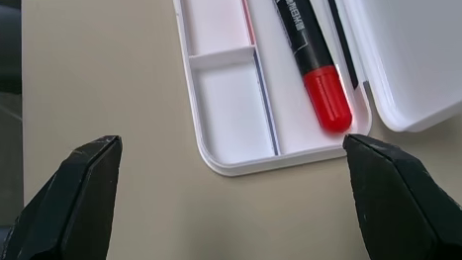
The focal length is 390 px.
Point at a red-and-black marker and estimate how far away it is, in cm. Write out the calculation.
Position in the image: (322, 80)
Endpoints: (288, 35), (318, 24)
Apparent size = sqrt((318 - 288)**2 + (35 - 24)**2) = 32 px
True size ~ 1.6 cm
Distance from the camera = focal length * true size / apparent size = 390 * 1.6 / 32 = 19.5 cm
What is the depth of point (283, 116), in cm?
20.1
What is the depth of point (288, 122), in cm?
19.9
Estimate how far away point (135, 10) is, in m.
0.233
